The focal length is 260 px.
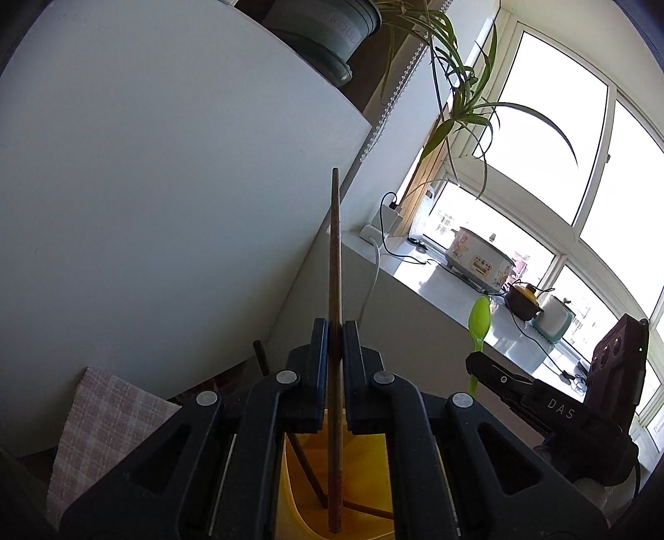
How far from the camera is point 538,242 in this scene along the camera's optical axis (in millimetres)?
846

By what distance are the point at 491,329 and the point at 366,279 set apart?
273 millimetres

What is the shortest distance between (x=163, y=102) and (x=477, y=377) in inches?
12.20

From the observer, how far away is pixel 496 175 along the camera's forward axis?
0.883m

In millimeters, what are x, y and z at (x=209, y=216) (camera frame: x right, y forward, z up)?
(-120, 229, 44)

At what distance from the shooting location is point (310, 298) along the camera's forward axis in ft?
1.533

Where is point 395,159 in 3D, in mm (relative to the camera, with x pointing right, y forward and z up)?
(135, 499, 215)

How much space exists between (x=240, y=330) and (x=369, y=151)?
0.373 meters

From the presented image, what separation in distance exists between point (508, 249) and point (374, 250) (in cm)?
82.4

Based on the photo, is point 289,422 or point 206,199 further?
point 206,199

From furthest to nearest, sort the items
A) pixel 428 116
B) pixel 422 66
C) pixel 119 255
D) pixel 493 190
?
pixel 493 190 → pixel 428 116 → pixel 422 66 → pixel 119 255

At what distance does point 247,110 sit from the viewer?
18.8 centimetres

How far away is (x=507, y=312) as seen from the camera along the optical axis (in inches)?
27.90

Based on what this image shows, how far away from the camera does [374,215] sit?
1.926ft

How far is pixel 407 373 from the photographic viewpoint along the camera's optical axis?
39.2 cm

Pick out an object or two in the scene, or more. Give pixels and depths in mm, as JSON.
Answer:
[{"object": "windowsill cooker", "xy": [477, 260], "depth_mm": 729}]

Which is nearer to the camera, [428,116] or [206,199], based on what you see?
[206,199]

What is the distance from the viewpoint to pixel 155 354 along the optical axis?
255 mm
